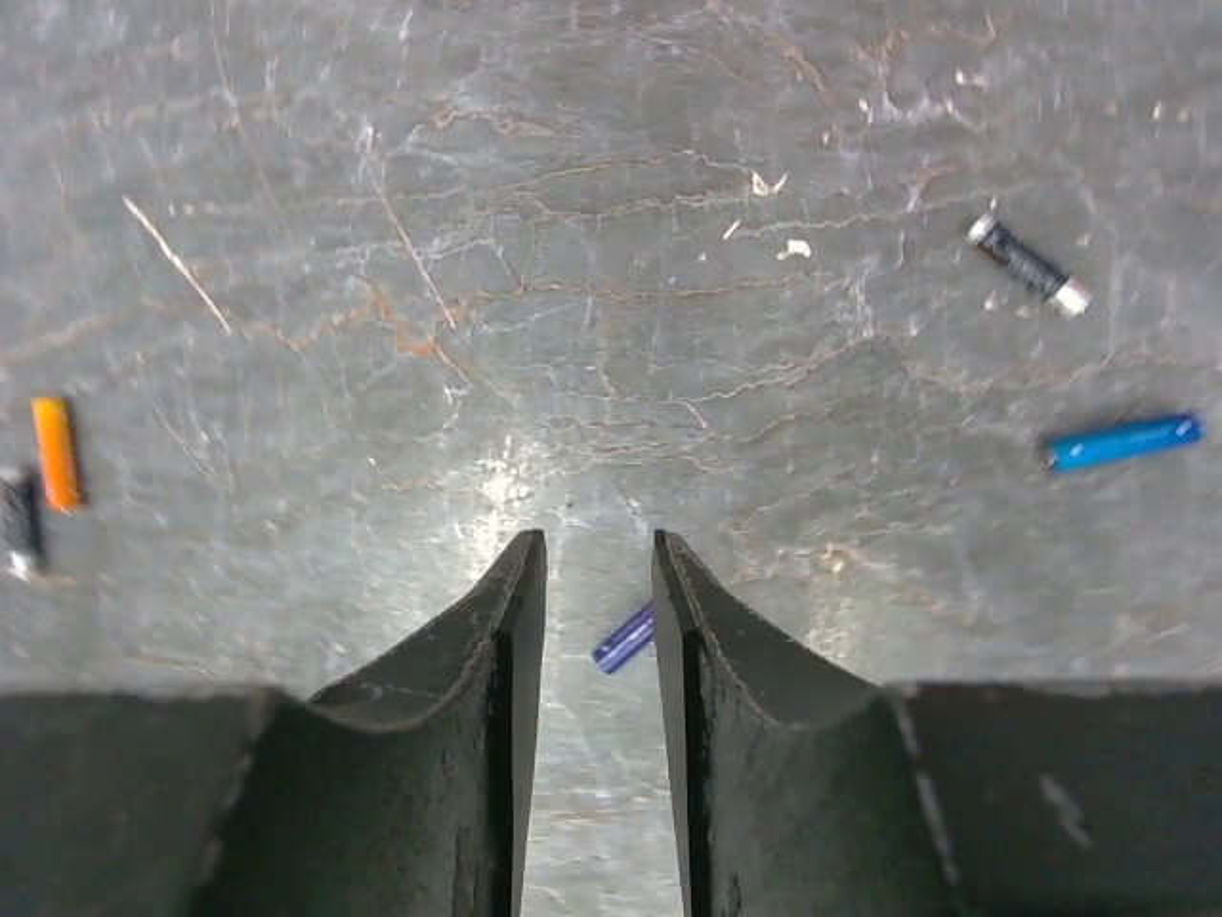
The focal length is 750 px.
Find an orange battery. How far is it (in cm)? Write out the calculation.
Position in the image: (52, 421)
Edge pixels: (49, 398), (65, 511)
Size in the image = sqrt((65 - 49)^2 + (511 - 398)^2) = 114 px
Actual size: about 4.4 cm
Distance from the camera = focal length * actual size / size in the image = 750 * 4.4 / 114 = 28.9 cm
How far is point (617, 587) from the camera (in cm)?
25.9
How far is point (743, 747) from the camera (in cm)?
7.0
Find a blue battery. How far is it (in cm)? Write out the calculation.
Position in the image: (1072, 453)
Edge pixels: (1050, 457), (1203, 426)
Size in the image = sqrt((1203 - 1050)^2 + (457 - 426)^2) = 156 px
Actual size: about 4.5 cm
Distance from the camera = focal length * actual size / size in the image = 750 * 4.5 / 156 = 21.6 cm
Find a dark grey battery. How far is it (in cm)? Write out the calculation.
Position in the image: (990, 237)
Edge pixels: (975, 224), (1085, 309)
Size in the image = sqrt((1085 - 975)^2 + (309 - 224)^2) = 139 px
Actual size: about 4.3 cm
Distance from the camera = focal length * actual size / size in the image = 750 * 4.3 / 139 = 23.2 cm
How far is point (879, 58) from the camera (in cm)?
24.5
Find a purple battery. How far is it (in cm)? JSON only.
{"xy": [634, 635], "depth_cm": 25.5}
